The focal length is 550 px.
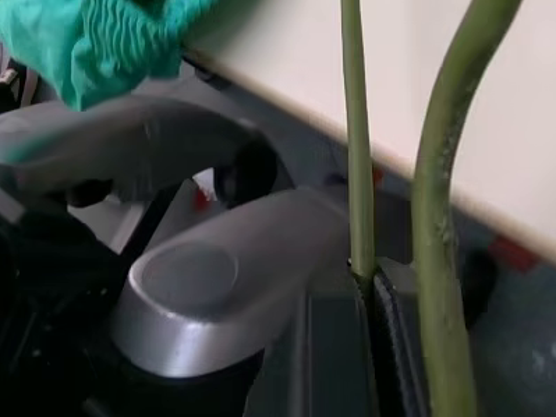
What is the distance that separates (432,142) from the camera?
2.38 inches

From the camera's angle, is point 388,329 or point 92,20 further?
point 92,20

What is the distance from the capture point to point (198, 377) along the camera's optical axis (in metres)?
0.288

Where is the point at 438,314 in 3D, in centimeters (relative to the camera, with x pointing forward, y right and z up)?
(6.1, 1.8, -1.2)

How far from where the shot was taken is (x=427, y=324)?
0.201 feet

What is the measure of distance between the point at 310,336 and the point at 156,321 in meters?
0.230

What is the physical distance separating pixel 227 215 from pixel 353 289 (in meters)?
0.270

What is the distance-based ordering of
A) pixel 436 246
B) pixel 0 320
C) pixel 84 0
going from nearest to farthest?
pixel 436 246, pixel 84 0, pixel 0 320

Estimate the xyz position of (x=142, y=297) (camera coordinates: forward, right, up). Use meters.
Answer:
(0.289, -0.070, -0.047)

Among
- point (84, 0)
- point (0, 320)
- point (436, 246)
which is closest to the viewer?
point (436, 246)

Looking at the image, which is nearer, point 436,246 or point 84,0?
point 436,246

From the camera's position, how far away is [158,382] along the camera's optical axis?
29.4 cm

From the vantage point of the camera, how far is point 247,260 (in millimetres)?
310

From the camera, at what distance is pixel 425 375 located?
64 mm

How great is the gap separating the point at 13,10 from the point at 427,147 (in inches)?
8.38

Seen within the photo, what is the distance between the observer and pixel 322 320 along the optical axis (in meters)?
0.072

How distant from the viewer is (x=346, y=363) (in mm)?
65

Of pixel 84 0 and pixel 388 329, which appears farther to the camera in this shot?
pixel 84 0

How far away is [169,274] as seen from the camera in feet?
0.970

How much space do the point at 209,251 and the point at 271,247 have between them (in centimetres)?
3.7

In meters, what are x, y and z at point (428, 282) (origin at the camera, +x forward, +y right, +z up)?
(0.063, 0.018, -0.009)

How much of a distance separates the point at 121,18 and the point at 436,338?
17.5 cm
